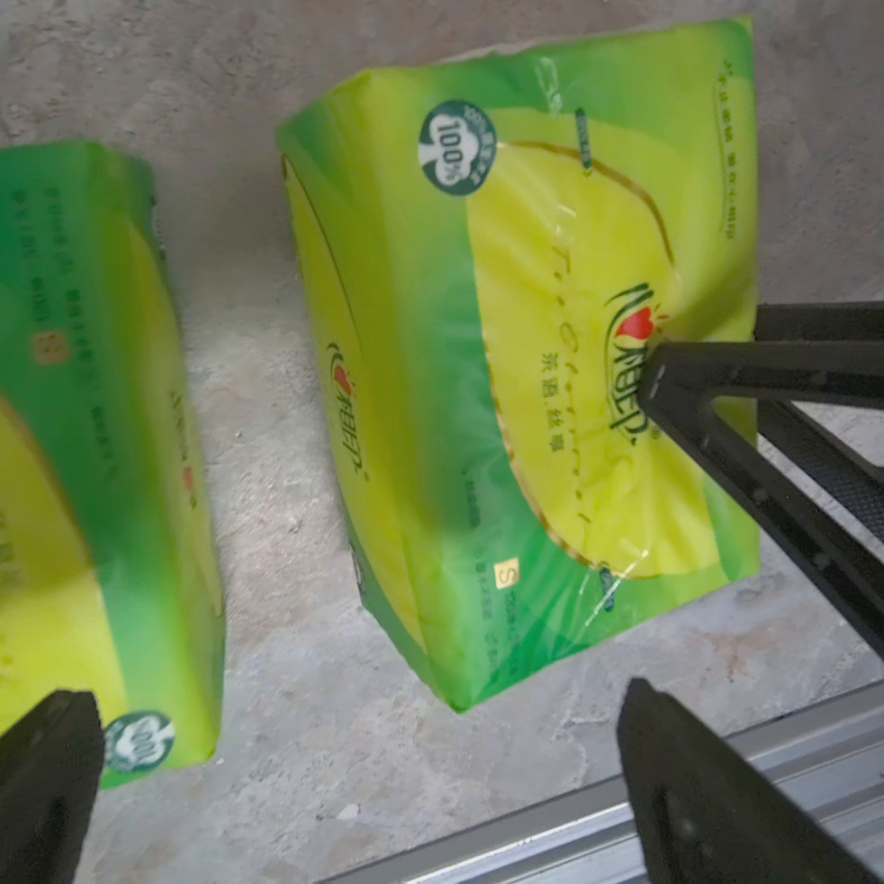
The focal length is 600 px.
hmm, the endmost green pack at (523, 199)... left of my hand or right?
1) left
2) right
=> 2
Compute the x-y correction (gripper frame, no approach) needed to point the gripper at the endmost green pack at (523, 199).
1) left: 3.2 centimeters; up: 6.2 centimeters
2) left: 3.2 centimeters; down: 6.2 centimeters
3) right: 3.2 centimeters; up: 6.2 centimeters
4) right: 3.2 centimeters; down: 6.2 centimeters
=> 3
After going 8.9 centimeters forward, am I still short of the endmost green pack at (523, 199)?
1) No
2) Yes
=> 1
